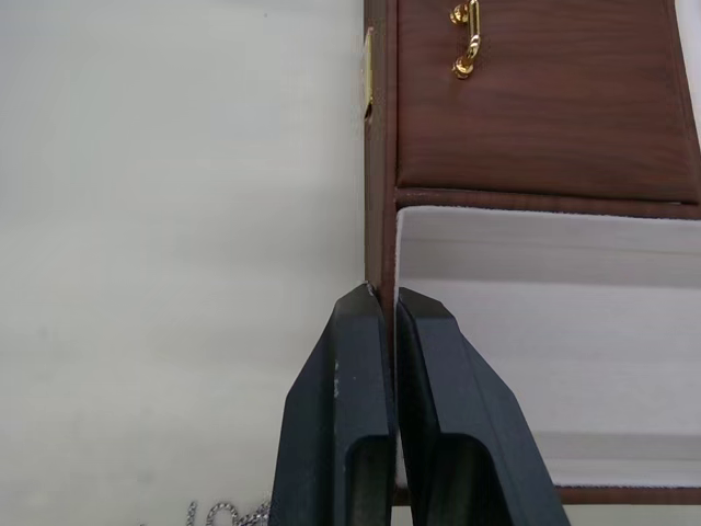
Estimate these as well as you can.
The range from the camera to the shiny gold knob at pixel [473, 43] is 4.1 inches.
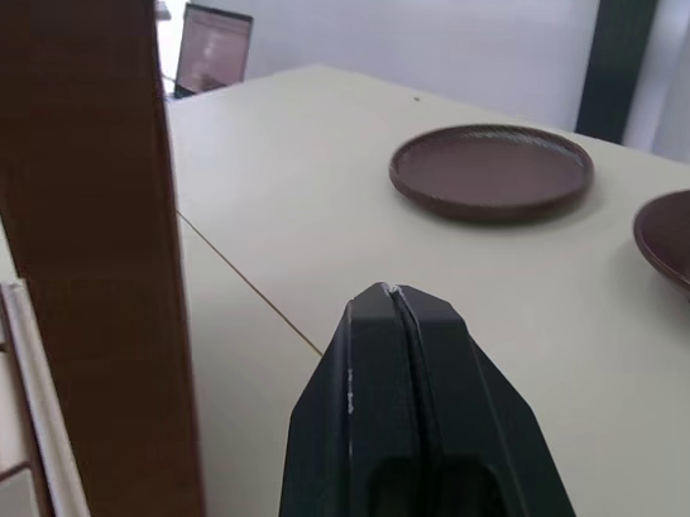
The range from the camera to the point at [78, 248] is 3.6 inches.
